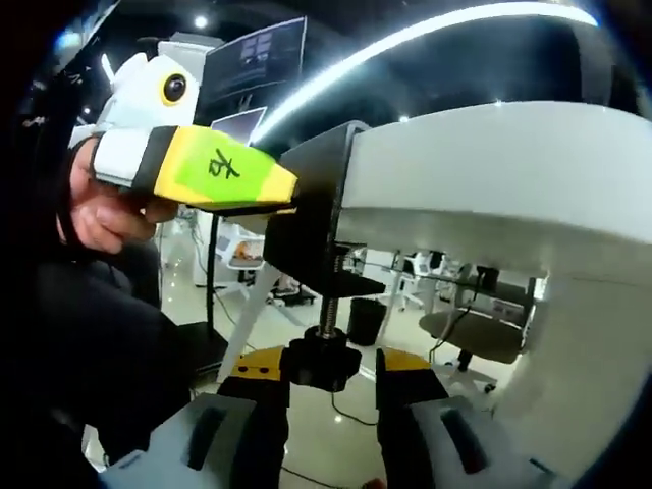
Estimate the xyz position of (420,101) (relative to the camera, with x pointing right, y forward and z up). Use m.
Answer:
(1.326, 2.655, 2.253)

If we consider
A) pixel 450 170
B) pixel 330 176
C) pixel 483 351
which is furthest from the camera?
pixel 483 351

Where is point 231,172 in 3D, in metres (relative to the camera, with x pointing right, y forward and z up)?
(-0.031, 0.056, 0.021)

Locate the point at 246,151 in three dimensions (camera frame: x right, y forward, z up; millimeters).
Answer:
(-27, 56, 28)

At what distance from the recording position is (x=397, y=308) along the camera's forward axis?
2407mm

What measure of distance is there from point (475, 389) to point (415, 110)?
3.741 m

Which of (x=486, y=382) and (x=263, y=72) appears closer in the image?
(x=263, y=72)

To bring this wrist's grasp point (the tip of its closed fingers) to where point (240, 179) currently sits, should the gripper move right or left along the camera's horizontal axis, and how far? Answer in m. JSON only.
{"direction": "left", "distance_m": 0.039}

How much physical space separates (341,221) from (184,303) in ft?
6.072

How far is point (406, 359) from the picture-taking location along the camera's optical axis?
0.273 ft

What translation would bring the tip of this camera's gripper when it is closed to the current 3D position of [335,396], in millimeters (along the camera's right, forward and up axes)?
(-14, 690, -660)

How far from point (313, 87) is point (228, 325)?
2898 mm

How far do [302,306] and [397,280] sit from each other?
1.122 metres

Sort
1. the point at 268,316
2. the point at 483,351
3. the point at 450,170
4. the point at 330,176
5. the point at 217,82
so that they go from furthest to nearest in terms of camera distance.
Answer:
the point at 268,316, the point at 217,82, the point at 483,351, the point at 330,176, the point at 450,170

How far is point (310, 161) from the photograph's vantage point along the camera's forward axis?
7.1 cm

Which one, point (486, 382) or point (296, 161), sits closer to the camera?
point (296, 161)

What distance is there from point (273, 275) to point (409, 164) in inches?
27.80

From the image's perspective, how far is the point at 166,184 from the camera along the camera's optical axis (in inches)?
1.94

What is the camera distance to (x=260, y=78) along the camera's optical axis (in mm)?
676

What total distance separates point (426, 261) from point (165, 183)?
8.913ft

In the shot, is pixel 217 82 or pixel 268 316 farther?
pixel 268 316

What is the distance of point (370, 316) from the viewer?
1.387 m

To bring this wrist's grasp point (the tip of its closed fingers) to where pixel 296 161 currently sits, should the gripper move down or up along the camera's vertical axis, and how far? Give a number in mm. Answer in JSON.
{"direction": "up", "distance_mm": 87}

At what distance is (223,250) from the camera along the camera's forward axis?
1.400m

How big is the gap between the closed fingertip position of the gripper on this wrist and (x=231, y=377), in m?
0.081

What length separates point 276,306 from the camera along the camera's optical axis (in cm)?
183.0

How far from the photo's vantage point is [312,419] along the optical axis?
2.117 feet
